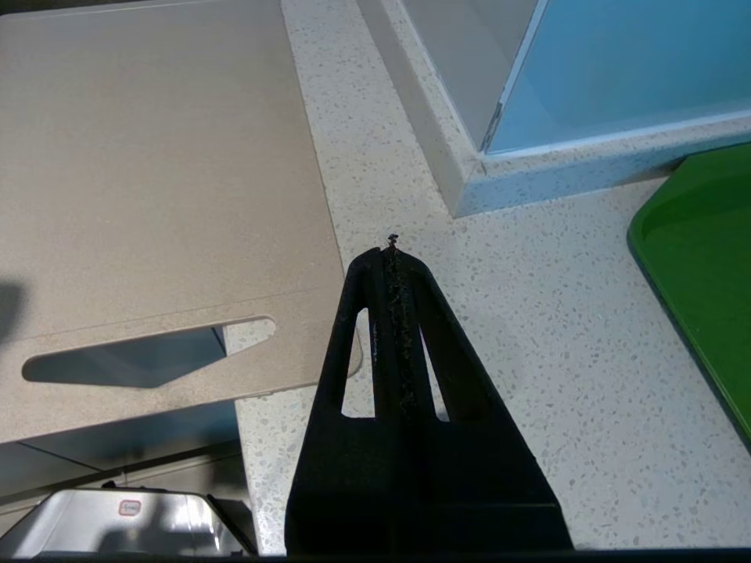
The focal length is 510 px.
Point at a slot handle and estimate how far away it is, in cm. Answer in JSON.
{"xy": [145, 360], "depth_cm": 30.7}
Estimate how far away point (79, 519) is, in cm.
79.9
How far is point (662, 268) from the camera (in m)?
0.347
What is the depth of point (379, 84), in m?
0.406
